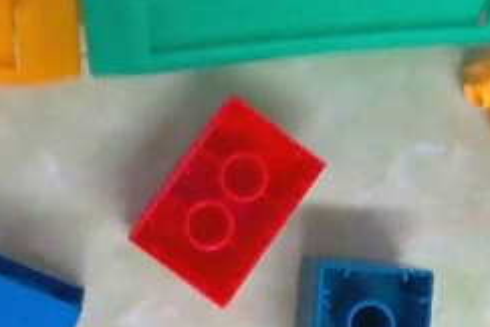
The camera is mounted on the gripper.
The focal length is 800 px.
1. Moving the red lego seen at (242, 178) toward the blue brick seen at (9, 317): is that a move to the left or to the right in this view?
left
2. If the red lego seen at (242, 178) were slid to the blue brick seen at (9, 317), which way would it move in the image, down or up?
down
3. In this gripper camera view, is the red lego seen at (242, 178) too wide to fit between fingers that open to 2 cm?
Yes
